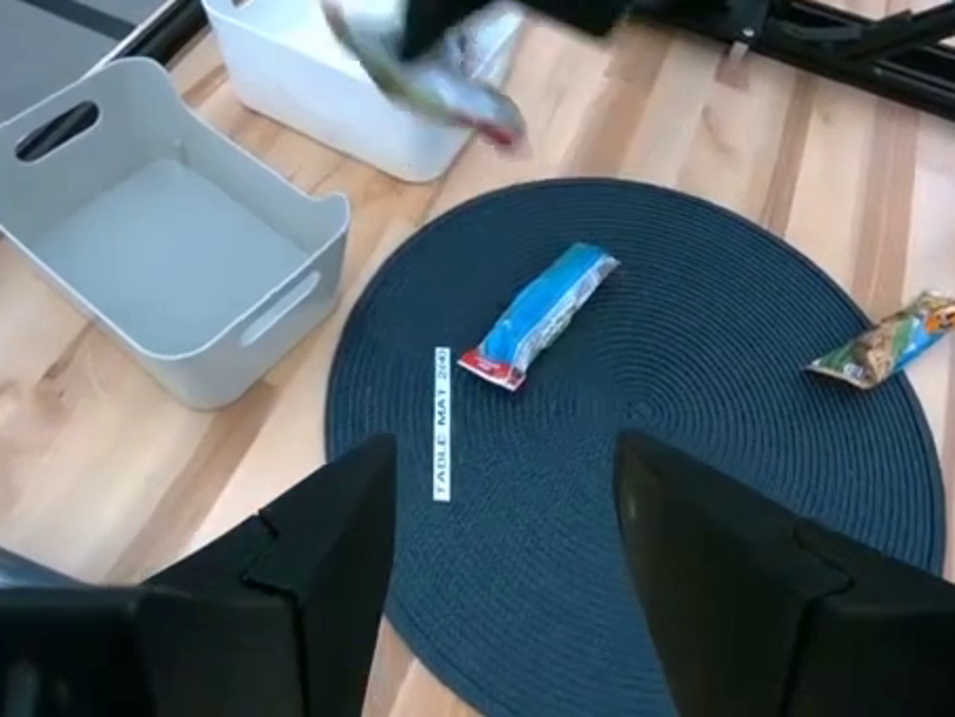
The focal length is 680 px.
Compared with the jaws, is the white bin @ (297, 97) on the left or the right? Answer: For the white bin @ (297, 97), it's left.
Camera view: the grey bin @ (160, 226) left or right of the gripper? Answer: My answer: left.
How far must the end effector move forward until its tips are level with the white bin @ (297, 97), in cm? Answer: 41.0 centimetres from the fingertips.
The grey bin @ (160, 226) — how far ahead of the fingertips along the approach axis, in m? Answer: 0.359 metres ahead.
